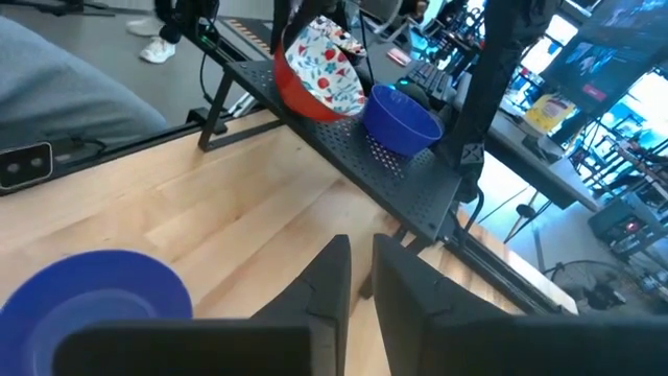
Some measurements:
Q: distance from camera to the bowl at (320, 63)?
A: Roughly 43 cm from the viewpoint.
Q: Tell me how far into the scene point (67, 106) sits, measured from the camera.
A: Around 57 cm.
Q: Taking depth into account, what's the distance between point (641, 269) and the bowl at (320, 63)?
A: 399 cm
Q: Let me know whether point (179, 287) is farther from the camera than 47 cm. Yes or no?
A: no
